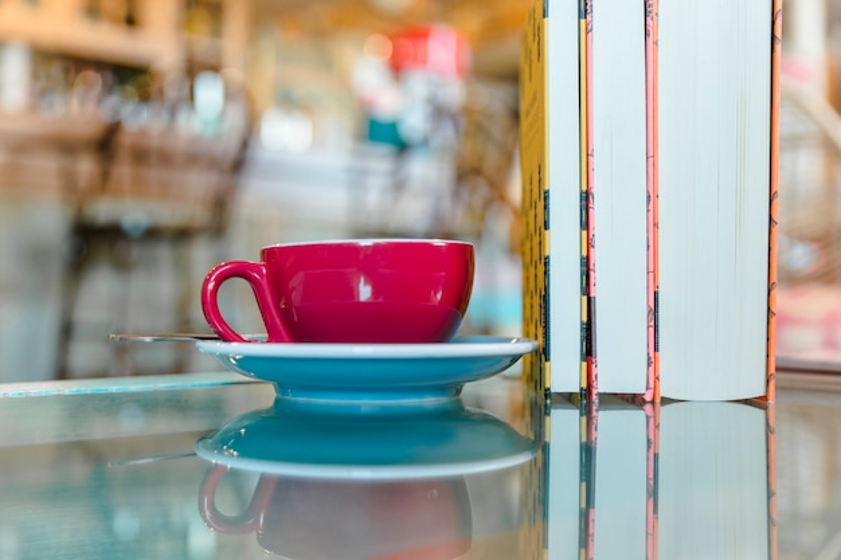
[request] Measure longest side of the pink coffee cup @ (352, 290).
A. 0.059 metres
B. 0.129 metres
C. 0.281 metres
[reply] B. 0.129 metres
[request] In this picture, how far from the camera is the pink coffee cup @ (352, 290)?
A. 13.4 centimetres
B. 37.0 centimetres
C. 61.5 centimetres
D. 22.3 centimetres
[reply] C. 61.5 centimetres
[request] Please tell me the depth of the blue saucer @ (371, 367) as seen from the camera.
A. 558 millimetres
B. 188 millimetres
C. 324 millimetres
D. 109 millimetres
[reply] A. 558 millimetres
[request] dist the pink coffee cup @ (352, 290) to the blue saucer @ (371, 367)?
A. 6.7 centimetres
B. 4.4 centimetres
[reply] A. 6.7 centimetres
